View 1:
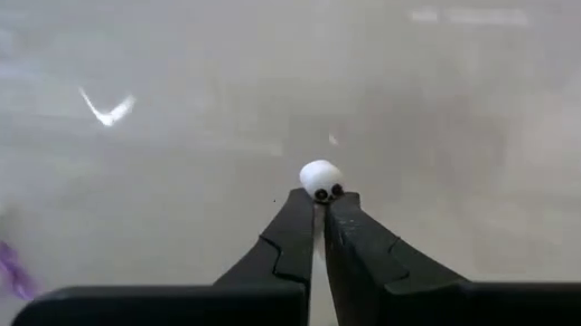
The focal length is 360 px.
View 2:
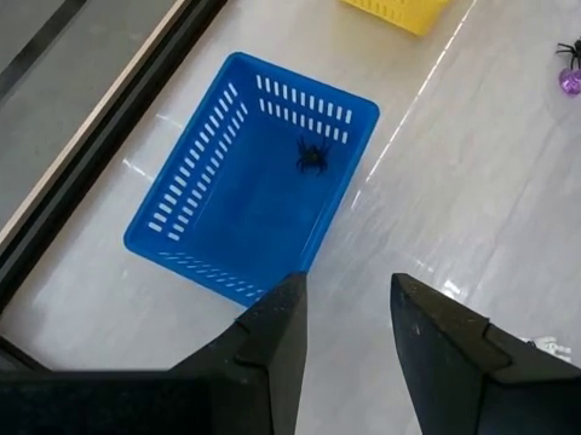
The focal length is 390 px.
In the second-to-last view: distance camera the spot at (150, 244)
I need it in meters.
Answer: 0.211 metres
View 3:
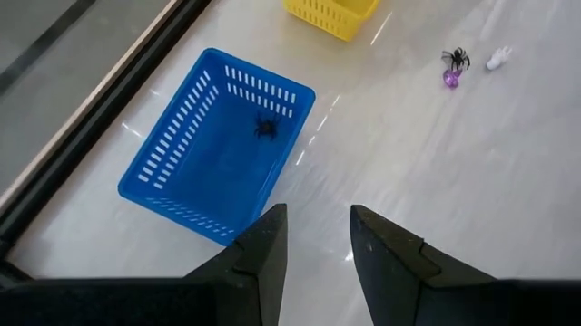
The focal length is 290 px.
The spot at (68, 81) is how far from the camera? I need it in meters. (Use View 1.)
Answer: 0.204 metres
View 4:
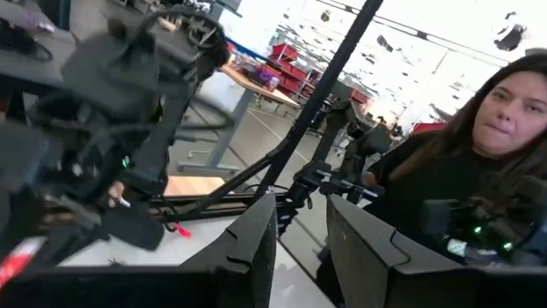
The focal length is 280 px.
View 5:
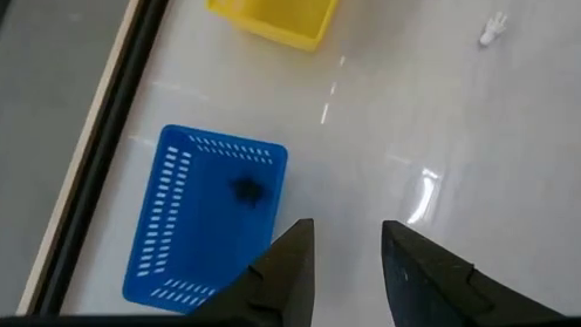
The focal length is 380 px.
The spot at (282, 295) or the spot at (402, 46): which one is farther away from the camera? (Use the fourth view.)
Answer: The spot at (402, 46)
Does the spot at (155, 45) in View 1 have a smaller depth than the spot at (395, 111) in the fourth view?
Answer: Yes
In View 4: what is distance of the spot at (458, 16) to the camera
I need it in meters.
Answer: 3.122 metres
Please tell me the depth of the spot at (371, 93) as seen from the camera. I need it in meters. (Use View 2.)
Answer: 0.323 metres
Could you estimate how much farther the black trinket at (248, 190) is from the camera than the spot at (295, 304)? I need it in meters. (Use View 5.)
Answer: 0.309 metres
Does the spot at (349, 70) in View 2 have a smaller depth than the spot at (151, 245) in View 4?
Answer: No
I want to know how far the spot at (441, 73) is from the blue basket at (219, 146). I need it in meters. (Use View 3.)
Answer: 0.266 metres
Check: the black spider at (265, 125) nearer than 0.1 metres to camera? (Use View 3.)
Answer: No
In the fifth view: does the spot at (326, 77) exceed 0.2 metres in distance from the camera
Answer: Yes
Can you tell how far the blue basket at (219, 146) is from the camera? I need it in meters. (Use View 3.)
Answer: 0.303 metres
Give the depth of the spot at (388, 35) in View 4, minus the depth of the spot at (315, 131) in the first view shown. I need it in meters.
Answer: 3.509 metres
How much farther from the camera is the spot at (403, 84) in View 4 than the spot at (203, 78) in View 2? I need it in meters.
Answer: 3.301 metres
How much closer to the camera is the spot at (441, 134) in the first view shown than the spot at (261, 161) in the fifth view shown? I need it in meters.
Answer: 0.205 metres
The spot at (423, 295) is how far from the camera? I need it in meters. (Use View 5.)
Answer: 0.073 metres
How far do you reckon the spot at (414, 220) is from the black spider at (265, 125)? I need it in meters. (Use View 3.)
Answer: 0.180 metres
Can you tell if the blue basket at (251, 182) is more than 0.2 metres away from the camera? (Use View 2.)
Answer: Yes
